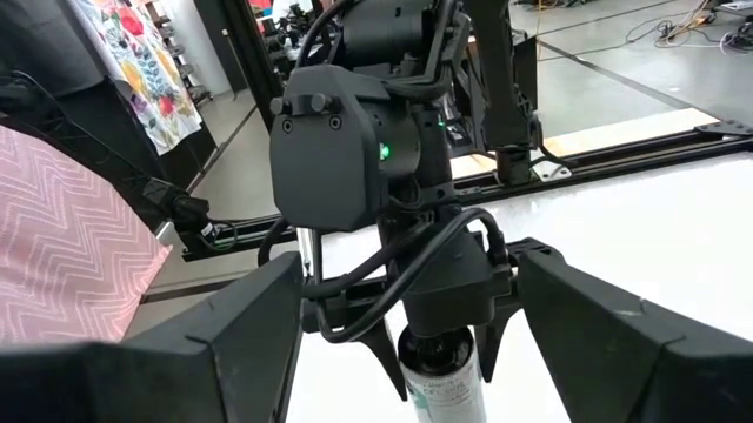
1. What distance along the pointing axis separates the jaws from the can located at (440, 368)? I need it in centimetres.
10.0 cm forward.
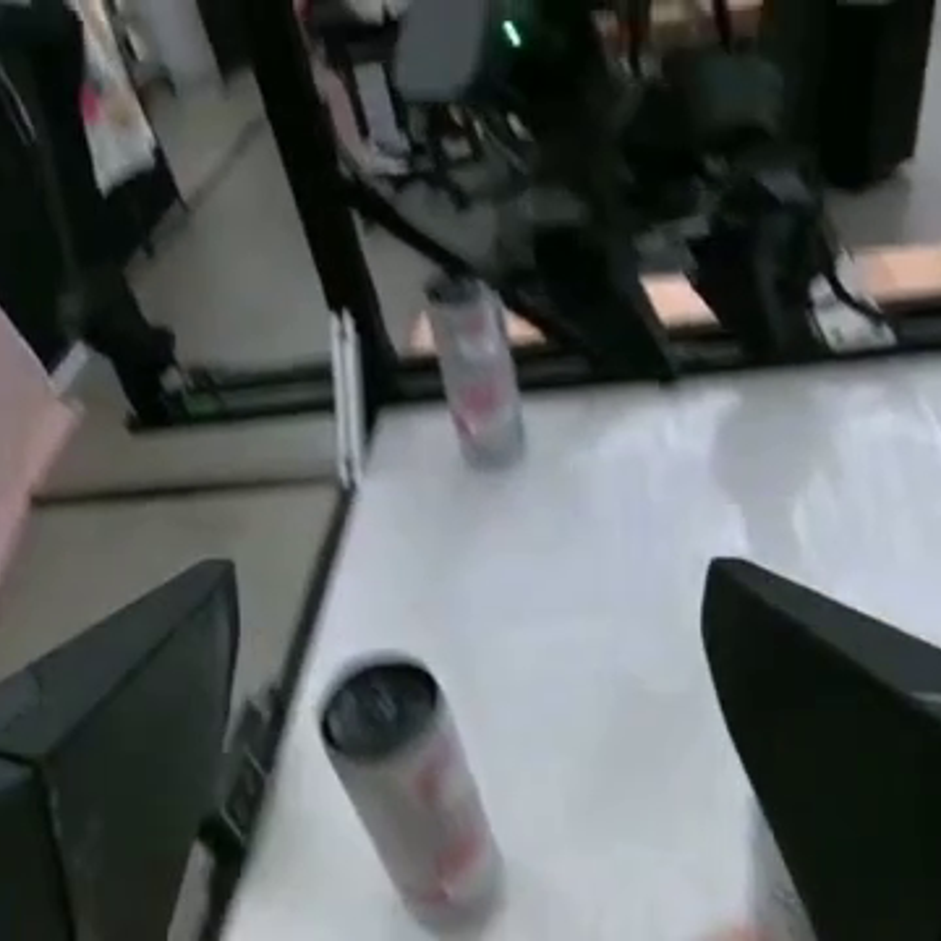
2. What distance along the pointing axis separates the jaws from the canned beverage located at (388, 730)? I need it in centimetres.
20.3 cm forward.
